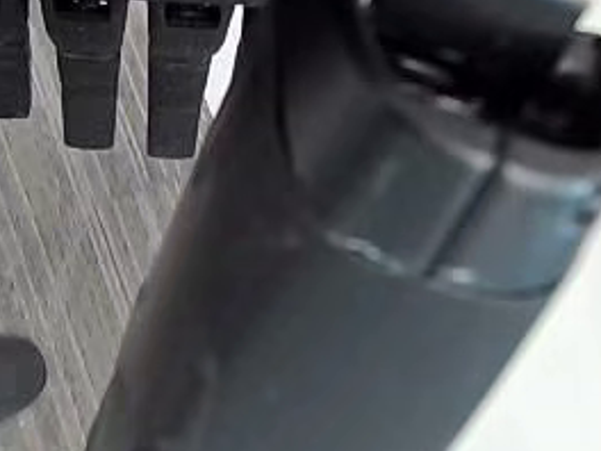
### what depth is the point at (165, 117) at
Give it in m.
0.128 meters

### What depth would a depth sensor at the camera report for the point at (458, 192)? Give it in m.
0.054 meters

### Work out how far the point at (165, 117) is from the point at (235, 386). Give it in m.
0.074 meters

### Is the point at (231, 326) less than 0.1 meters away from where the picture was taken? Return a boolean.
true

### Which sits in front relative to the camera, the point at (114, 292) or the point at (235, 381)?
the point at (235, 381)

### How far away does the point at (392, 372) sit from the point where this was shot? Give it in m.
0.063 meters

